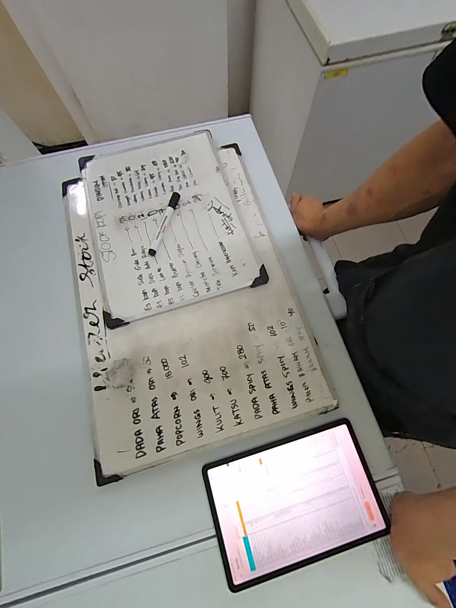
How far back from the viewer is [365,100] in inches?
36.72

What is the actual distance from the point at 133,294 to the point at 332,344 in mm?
376

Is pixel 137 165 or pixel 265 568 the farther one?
pixel 137 165

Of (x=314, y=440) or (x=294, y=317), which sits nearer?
(x=314, y=440)

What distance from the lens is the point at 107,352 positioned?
1.516ft

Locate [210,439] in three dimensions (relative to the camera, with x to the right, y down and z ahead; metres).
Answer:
(-0.029, 0.218, 0.419)

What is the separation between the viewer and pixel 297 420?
1.404ft

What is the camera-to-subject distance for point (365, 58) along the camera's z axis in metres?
0.817

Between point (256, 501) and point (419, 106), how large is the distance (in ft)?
4.465

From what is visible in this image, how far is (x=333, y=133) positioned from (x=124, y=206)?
3.009 feet

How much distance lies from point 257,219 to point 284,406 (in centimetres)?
36.7

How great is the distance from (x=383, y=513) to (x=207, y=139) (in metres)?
0.786

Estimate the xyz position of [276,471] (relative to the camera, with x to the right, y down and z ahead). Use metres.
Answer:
(0.077, 0.263, 0.407)

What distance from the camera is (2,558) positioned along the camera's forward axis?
1.247ft

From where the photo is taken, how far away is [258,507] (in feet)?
1.283

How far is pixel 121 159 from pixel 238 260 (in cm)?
36.8

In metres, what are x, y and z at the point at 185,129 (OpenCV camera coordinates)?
(-0.102, -0.419, 0.621)

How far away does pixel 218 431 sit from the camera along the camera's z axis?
1.386 ft

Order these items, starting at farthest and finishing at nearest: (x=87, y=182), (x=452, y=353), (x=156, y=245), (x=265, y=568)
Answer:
(x=87, y=182) > (x=156, y=245) > (x=265, y=568) > (x=452, y=353)

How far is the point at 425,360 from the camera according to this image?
34.3 cm

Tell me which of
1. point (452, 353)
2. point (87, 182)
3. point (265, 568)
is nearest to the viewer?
point (452, 353)

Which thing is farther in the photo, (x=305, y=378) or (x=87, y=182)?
(x=87, y=182)

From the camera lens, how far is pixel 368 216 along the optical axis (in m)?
0.415
